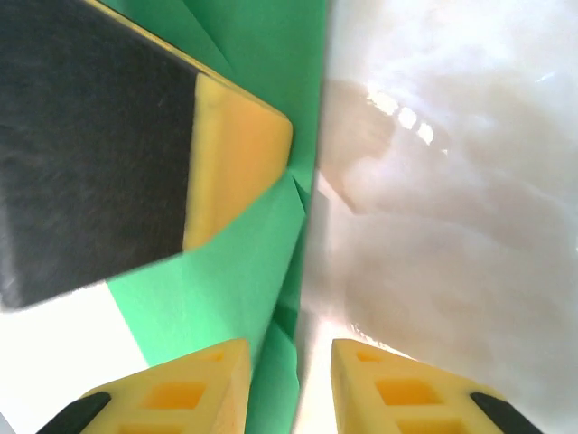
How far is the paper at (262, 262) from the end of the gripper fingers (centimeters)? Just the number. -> 3.0
